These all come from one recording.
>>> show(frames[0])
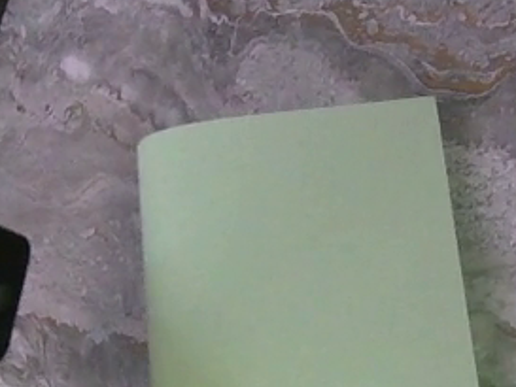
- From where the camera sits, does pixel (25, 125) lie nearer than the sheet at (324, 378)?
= no
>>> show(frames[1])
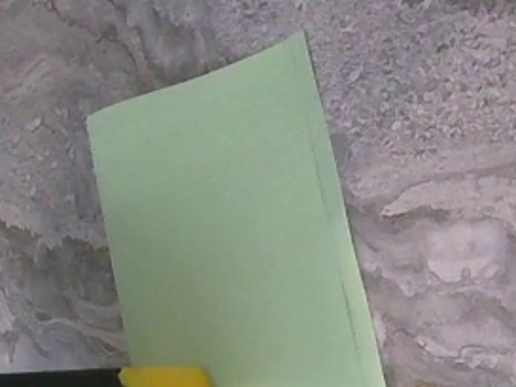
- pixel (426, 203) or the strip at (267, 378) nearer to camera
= pixel (426, 203)
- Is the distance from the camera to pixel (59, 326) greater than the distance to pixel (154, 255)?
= yes
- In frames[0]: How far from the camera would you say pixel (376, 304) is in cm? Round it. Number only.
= 20
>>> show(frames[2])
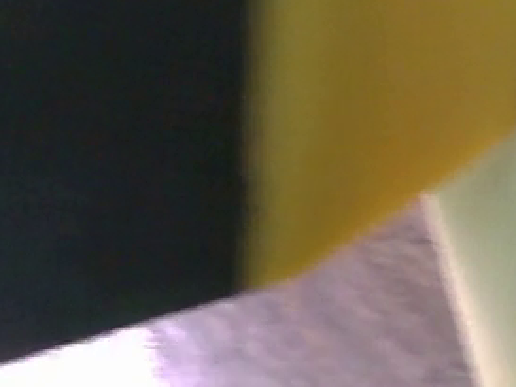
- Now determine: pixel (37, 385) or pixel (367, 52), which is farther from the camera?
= pixel (37, 385)
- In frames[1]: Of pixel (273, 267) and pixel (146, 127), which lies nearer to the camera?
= pixel (273, 267)
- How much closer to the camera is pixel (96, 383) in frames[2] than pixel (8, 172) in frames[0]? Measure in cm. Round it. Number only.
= 29
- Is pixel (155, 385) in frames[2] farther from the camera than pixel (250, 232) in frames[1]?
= no
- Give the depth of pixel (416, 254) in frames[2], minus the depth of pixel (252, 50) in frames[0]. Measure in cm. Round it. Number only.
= -20
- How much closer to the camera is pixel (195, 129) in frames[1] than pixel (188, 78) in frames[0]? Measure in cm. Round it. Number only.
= 8
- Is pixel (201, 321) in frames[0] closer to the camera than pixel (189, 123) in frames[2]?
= no
